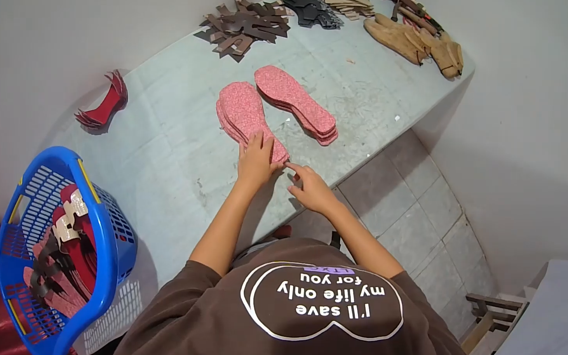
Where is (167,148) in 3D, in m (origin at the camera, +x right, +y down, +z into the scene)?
(-0.308, -0.078, 0.580)

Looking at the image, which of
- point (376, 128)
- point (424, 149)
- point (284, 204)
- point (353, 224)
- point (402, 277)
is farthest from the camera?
point (424, 149)

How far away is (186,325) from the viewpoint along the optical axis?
6.43 inches

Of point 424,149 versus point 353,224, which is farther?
point 424,149

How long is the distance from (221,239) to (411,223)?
129.8cm

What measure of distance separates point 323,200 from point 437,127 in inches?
49.64

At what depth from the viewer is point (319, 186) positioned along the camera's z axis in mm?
473

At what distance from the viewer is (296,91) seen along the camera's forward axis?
59.6 cm

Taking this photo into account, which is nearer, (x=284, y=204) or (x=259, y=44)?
(x=284, y=204)

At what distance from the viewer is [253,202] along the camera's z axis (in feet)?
1.89

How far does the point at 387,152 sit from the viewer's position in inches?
53.82

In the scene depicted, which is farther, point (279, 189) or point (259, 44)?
point (259, 44)

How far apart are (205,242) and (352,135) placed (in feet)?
1.49

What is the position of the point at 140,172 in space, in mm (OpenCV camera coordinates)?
(-381, -16, 555)

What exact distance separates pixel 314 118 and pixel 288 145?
0.304 ft

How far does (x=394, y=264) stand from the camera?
36.6 cm

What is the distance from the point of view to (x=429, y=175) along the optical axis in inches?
54.41

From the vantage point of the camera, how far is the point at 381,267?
0.36 metres

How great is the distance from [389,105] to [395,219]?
2.948 feet

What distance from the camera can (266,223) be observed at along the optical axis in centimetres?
55.3

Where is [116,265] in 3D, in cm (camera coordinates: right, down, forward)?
(-30.1, 15.3, 32.8)

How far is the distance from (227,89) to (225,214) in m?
0.35

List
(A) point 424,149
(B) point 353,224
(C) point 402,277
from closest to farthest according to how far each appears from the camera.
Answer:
1. (C) point 402,277
2. (B) point 353,224
3. (A) point 424,149
